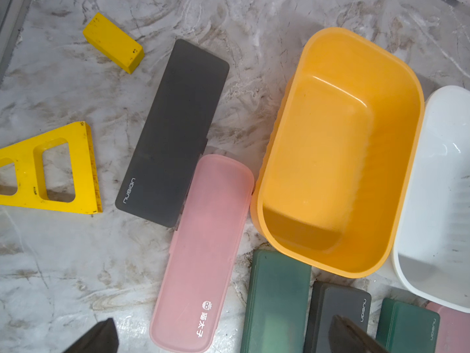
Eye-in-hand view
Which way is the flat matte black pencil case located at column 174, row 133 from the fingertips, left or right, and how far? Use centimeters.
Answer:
Just about 5.6 centimetres left.
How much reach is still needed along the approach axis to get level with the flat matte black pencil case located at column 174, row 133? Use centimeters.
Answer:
Around 19.3 centimetres to go.
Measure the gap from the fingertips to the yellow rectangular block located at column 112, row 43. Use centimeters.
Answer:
It measures 30.1 centimetres.
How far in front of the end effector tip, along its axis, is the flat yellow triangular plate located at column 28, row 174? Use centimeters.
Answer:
15.6 centimetres in the pointing direction.
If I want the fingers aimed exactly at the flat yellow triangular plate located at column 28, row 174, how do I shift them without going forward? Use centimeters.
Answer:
Correction is 20.3 centimetres left and 1.1 centimetres up.
